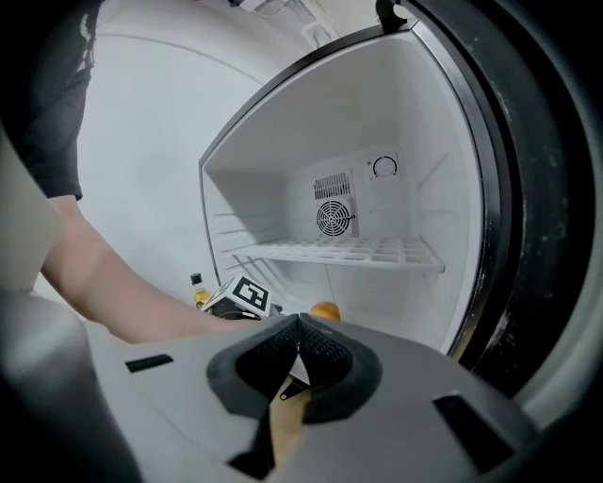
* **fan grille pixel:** x=332, y=219
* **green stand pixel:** green stand not visible
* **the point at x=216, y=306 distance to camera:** 0.158 m
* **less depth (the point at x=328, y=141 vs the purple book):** not in frame
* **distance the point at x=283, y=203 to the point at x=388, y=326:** 0.403 m
